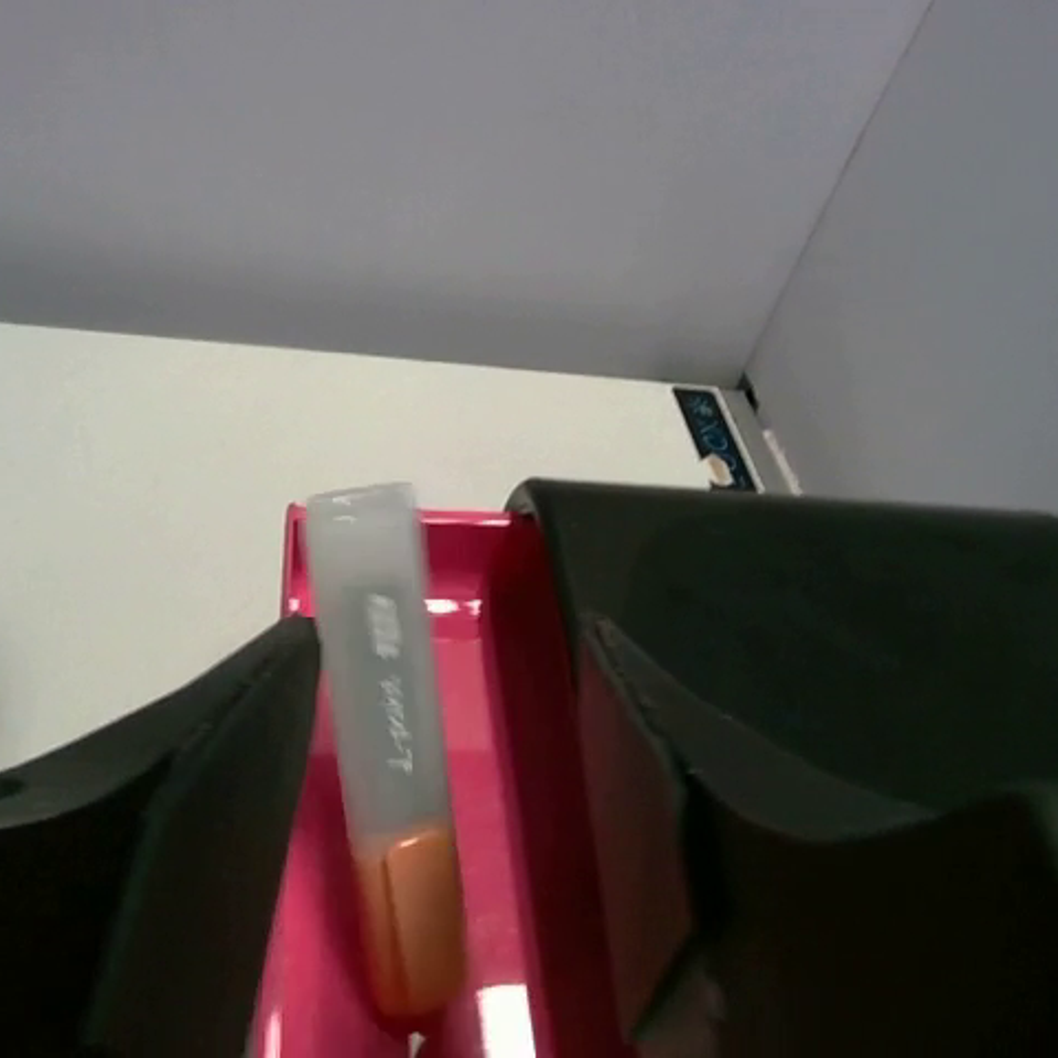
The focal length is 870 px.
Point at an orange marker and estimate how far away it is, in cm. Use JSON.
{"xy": [384, 748], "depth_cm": 16.9}
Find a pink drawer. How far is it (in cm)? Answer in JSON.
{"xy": [514, 730], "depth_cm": 24.3}
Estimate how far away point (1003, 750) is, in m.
0.213
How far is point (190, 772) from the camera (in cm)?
8.7
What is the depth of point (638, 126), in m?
0.536
